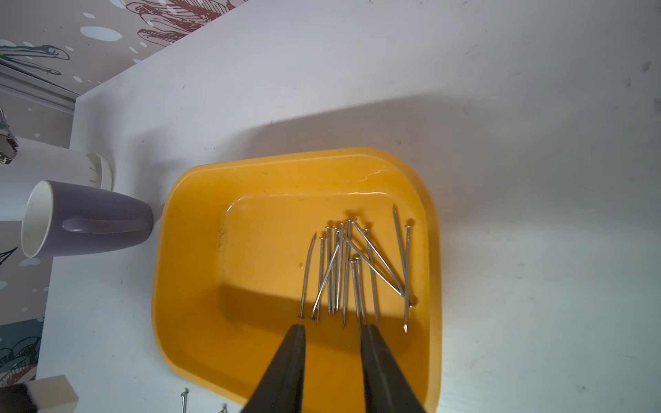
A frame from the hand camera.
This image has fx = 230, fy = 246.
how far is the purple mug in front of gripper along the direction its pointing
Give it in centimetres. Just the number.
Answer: 15.3
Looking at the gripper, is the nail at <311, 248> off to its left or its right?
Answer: left
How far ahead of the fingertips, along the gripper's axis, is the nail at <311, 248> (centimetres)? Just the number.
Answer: 11.6
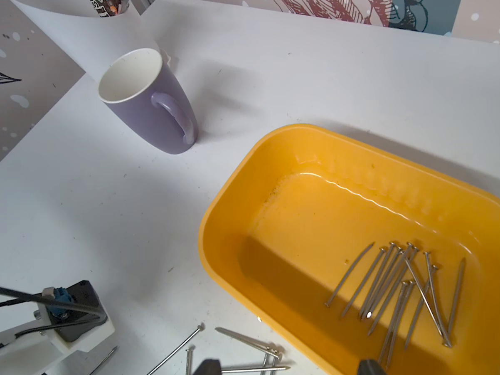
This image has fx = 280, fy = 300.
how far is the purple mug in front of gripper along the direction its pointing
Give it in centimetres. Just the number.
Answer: 25.7
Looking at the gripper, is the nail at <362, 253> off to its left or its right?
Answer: right
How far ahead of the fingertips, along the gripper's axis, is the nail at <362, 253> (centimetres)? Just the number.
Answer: 16.4
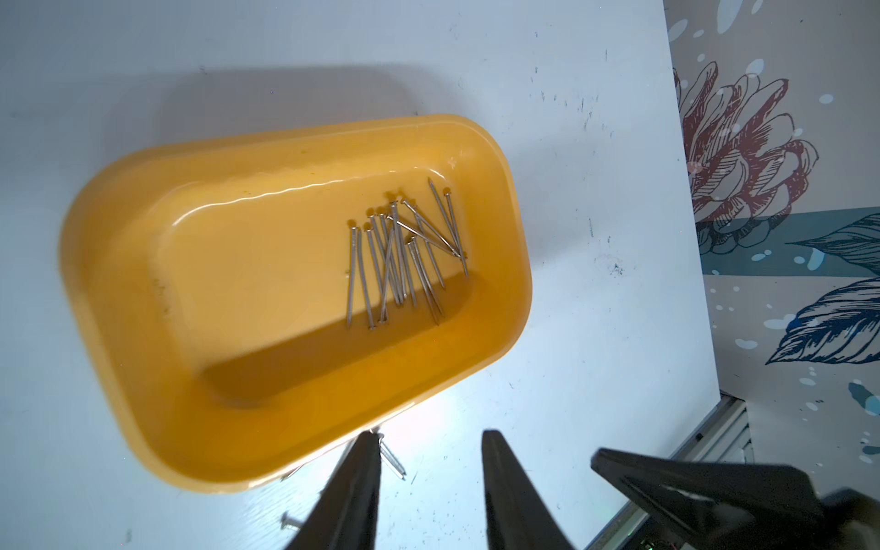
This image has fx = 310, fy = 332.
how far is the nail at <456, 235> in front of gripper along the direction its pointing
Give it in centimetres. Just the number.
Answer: 19.8
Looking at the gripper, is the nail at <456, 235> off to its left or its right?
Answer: right
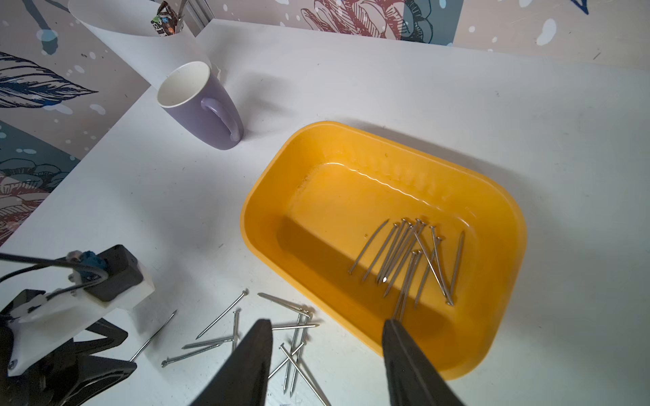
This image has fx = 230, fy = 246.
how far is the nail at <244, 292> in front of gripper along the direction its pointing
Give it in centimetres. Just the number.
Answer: 13.5
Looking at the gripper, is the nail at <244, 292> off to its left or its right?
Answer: left
